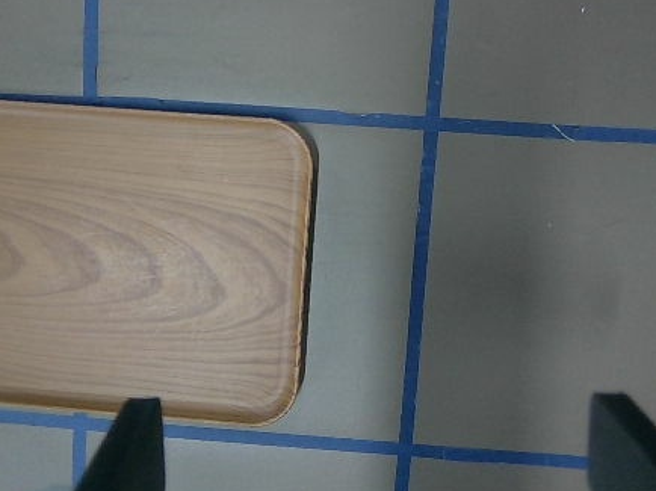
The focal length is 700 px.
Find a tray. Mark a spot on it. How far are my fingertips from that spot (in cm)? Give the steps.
Where the fingertips would meet: pixel (371, 414), depth ≈ 16.0 cm
Tray: pixel (82, 257), depth ≈ 51.0 cm
Ahead = object depth - fingertip depth = 51.0 - 16.0 = 35.0 cm
Right of the fingertips ≈ -18.3 cm
Down from the fingertips ≈ 1.1 cm
Distance = √(ahead² + right² + down²) = √(35.0² + (-18.3)² + 1.1²) = 39.5 cm
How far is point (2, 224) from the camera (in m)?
0.51
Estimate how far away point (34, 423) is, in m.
0.53
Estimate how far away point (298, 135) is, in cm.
48.8
